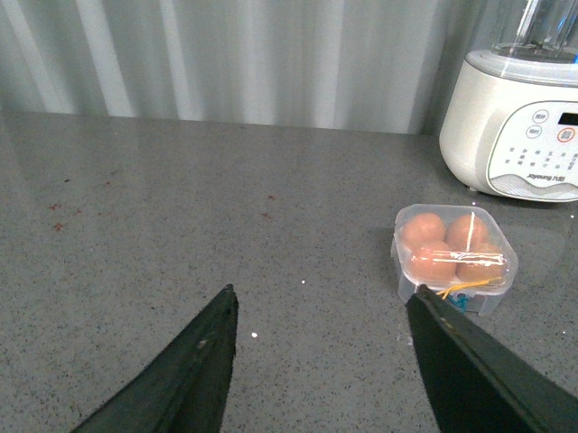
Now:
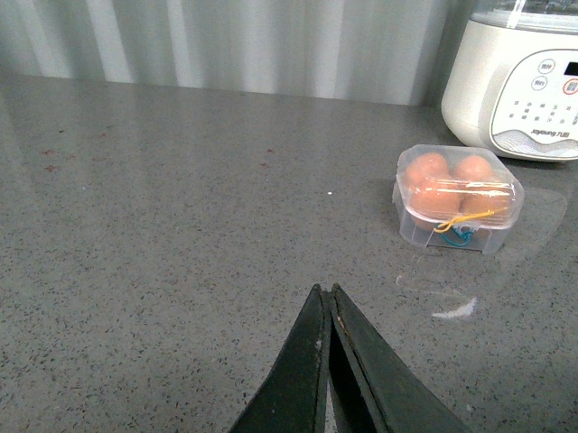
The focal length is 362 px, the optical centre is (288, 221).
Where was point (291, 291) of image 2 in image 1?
[293, 367]
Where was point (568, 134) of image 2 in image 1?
[563, 179]
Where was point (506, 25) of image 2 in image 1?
[500, 75]
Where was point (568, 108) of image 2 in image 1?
[563, 155]
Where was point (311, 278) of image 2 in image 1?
[312, 350]
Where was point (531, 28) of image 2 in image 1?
[525, 79]
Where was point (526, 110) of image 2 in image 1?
[522, 156]
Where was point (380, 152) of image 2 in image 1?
[379, 195]
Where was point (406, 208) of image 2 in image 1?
[404, 273]
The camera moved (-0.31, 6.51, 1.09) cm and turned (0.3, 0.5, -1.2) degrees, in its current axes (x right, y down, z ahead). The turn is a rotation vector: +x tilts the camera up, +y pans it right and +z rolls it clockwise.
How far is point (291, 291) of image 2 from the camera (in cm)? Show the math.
Match in image 1: (293, 367)
Lens distortion: small
Without the rotation = (293, 367) rotated by (-0.3, -0.5, 1.2) degrees = (287, 369)
Shift in y = 369 - 291 = 78 px
Pixels from centre = 369 - 221 = 148 px
Depth = (focal length × move down - pixels from centre × move ahead) / shift = (362 × 6.51 - 148 × 1.09) / 78 = (2356.62 - 161.32) / 78 = 2195.3 / 78 = 28.1 cm
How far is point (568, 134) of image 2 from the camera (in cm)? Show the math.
Match in image 1: (563, 179)
Lens distortion: small
Without the rotation = (563, 179) rotated by (-0.3, -0.5, 1.2) degrees = (559, 187)
Shift in y = 187 - 134 = 53 px
Pixels from centre = 187 - 221 = -34 px
Depth = (focal length × move down - pixels from centre × move ahead) / shift = (362 × 6.51 - (-34) × 1.09) / 53 = (2356.62 - (-37.06)) / 53 = 2393.68 / 53 = 45.2 cm
